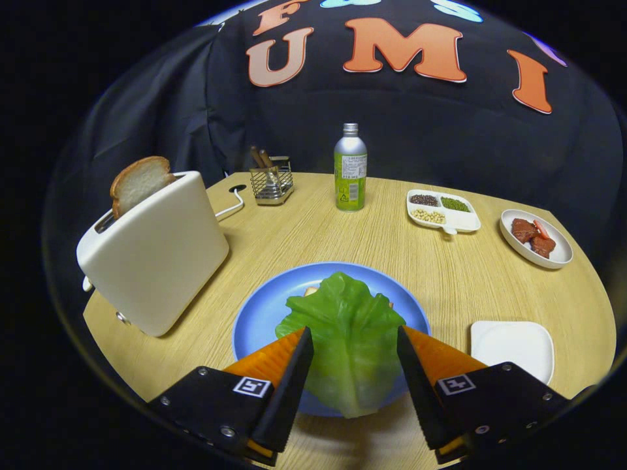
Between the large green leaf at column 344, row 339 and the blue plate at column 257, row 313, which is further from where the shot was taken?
blue plate

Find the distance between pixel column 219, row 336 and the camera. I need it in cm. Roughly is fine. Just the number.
23

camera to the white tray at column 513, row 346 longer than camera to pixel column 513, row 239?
Nope

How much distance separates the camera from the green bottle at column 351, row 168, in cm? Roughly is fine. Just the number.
38

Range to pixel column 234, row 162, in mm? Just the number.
935

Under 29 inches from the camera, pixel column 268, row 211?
Yep

